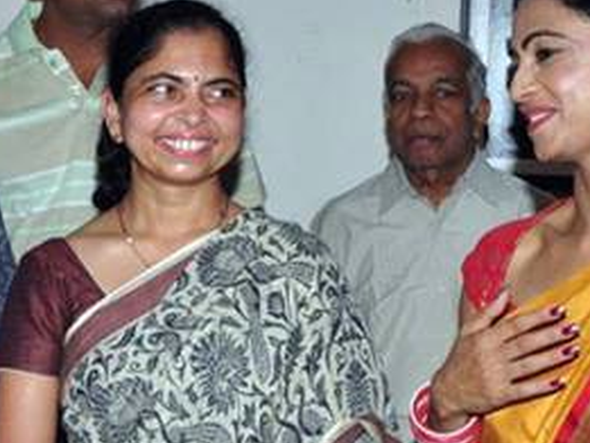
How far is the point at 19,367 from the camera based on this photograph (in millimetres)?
2140

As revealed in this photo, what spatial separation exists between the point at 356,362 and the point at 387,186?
177 cm

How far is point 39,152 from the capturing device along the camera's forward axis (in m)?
3.05

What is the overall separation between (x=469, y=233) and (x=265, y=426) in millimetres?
1748

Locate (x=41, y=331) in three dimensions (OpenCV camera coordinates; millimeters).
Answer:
(-372, 161, 2151)

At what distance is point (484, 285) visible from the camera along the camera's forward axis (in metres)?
2.35

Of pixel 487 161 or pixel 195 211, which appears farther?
pixel 487 161

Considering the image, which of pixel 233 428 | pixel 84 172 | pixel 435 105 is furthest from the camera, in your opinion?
pixel 435 105

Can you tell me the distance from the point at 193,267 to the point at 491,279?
491 millimetres

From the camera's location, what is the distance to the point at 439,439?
2240mm

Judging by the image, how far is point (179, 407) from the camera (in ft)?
6.90

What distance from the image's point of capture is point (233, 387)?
2116 millimetres

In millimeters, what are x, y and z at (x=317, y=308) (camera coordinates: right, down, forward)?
(33, 130, 2201)

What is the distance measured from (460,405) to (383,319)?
162cm

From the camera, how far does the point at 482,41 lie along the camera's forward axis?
4.29m

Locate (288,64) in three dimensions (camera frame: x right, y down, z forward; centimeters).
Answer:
(-2, -46, 439)

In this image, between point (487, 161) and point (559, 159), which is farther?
point (487, 161)

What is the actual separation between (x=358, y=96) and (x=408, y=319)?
885 mm

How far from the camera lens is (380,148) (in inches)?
172

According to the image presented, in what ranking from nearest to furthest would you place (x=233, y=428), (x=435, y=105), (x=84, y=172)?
(x=233, y=428) < (x=84, y=172) < (x=435, y=105)

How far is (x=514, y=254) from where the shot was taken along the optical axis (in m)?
2.36

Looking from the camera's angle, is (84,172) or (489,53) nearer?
(84,172)

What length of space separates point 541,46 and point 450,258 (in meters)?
1.67
